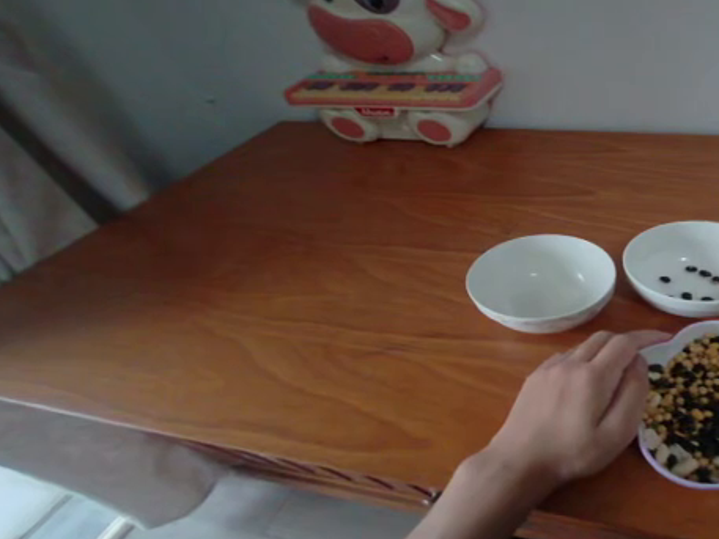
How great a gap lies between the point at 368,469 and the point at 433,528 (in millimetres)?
104

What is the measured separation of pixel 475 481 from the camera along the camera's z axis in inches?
10.67

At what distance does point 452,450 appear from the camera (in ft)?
1.118

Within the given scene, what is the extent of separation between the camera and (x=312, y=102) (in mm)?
743

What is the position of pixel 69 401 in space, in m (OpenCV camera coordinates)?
(-0.218, 0.144, 0.540)

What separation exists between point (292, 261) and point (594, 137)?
1.429ft

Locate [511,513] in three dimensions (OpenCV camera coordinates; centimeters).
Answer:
(7.8, 17.7, 25.8)

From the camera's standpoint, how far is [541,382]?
0.984 feet

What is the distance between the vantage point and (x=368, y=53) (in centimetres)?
68.1

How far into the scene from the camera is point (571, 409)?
0.261 m

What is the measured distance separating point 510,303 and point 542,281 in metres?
0.037

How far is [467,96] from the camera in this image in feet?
1.977

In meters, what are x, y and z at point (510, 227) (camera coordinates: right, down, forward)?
(0.153, -0.062, 0.512)

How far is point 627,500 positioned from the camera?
0.254 m

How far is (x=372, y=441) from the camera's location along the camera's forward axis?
0.375m
